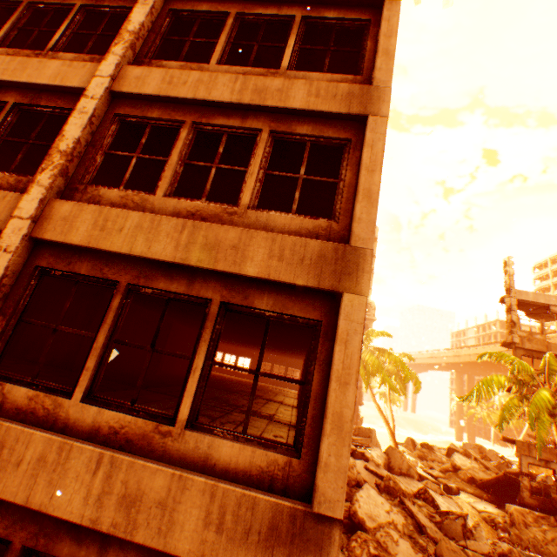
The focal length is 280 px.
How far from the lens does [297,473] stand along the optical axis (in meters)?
3.04

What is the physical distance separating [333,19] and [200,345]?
21.8 ft

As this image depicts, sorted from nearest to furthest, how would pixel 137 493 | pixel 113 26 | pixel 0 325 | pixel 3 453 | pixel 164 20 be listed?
pixel 137 493 → pixel 3 453 → pixel 0 325 → pixel 164 20 → pixel 113 26

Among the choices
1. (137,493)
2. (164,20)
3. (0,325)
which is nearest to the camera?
(137,493)

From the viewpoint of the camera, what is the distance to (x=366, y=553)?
8133 mm

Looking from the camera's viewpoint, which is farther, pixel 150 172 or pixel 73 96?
pixel 150 172

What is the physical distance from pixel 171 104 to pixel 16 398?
5.09m

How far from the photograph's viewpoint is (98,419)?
3.35 metres

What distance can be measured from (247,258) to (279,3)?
5.82 meters

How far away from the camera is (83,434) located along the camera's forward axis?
3309mm

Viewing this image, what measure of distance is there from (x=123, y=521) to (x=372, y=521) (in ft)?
32.2

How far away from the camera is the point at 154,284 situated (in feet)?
12.8

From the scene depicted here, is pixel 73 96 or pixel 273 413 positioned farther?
pixel 273 413

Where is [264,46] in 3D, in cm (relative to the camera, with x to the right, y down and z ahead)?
(-28, -459, 552)

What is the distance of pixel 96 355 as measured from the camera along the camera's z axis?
3613 mm

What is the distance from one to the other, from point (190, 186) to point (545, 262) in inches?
3409

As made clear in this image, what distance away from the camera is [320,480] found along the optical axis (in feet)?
9.50

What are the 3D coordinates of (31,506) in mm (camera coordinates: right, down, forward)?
(-2644, 2448, 2984)

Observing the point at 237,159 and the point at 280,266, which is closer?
the point at 280,266

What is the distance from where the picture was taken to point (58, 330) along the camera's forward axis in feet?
12.7

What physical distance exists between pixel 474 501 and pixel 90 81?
24564 millimetres

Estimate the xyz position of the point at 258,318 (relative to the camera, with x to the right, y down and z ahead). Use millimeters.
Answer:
(-624, 1235, 8500)

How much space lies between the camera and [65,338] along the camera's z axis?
9.22m
